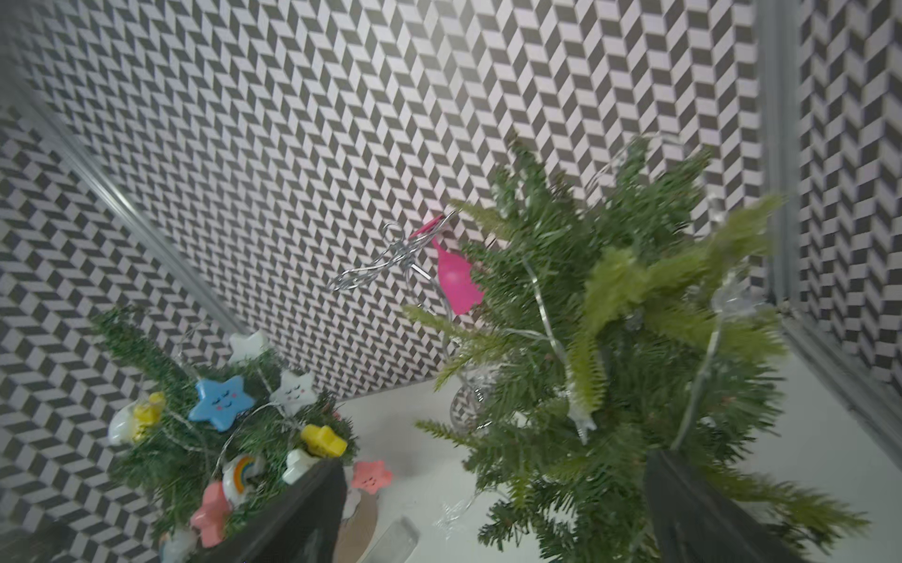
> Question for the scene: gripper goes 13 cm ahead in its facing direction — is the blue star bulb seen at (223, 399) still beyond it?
Yes
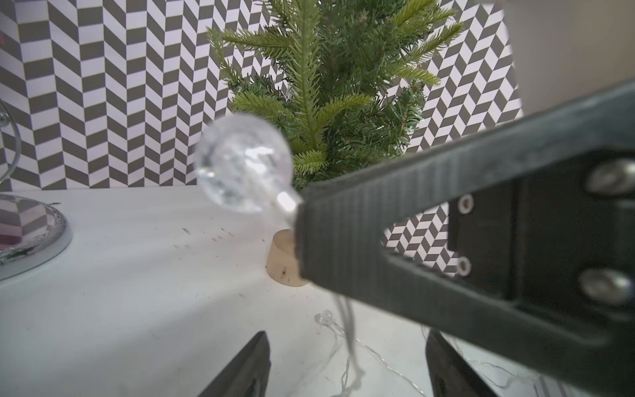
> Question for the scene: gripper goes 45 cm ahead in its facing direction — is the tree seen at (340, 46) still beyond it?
No
